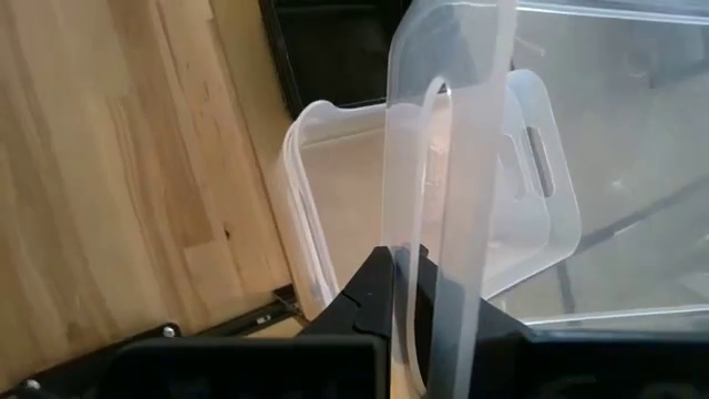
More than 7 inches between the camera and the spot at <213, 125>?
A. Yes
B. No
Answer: A
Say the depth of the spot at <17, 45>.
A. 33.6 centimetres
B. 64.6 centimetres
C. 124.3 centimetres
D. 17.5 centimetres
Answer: A
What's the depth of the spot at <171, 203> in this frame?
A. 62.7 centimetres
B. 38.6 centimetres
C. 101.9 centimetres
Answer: B
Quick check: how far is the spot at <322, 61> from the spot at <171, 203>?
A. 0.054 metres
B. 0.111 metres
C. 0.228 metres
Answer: C
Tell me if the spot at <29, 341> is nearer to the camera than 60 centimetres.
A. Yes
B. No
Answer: A
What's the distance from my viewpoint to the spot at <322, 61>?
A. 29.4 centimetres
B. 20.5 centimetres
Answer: A
